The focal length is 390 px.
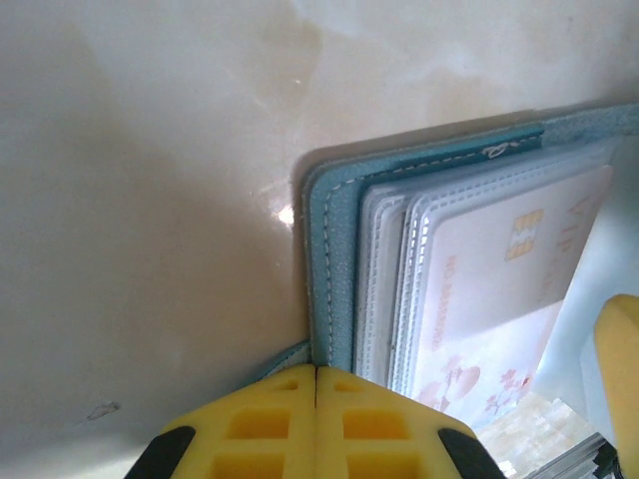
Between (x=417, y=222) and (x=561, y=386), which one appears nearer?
(x=417, y=222)

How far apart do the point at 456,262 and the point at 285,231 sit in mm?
36

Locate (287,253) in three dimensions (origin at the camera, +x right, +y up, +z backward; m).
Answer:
(-0.005, -0.002, -0.076)

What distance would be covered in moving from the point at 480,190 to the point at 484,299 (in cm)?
3.0

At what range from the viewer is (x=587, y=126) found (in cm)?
9.3

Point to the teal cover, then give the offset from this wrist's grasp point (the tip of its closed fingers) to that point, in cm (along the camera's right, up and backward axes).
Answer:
(334, 259), offset (0.3, 3.1, 1.8)

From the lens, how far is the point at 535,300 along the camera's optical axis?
10.6 centimetres

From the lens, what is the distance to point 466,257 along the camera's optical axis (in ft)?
0.27

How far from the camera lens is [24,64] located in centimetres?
4.5

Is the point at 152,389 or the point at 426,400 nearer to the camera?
the point at 152,389

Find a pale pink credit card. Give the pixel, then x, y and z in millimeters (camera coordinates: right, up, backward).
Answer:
(489, 300), at (42, -14, -94)

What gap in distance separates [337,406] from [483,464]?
26mm

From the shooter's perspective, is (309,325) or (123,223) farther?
(309,325)

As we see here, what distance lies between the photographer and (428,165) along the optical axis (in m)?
0.08

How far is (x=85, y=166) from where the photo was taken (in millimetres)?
53

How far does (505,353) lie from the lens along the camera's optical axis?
114 millimetres

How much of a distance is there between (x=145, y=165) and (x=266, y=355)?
0.160ft

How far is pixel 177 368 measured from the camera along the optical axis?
0.252 feet

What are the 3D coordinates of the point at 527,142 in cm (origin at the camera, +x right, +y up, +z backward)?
(4.7, 2.2, -8.6)
